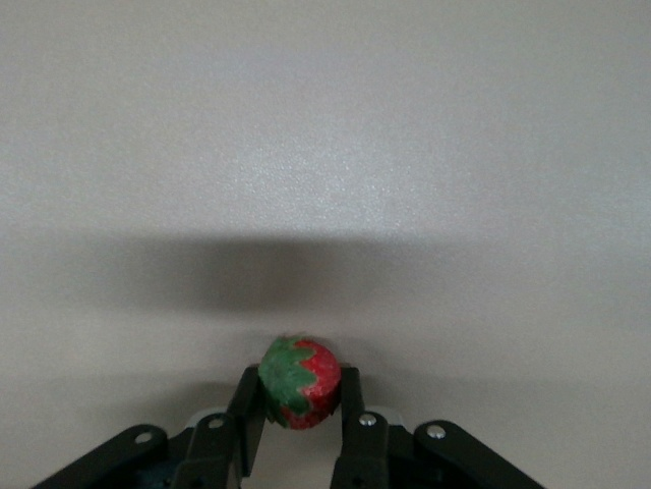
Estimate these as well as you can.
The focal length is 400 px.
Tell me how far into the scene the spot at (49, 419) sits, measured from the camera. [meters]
approximately 0.153m
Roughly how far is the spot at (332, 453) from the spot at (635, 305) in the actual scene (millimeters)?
approximately 139mm
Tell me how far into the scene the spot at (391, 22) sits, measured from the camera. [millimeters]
approximately 148mm
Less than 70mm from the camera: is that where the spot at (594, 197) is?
no
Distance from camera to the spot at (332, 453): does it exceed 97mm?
yes
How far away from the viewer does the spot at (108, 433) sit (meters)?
approximately 0.155m
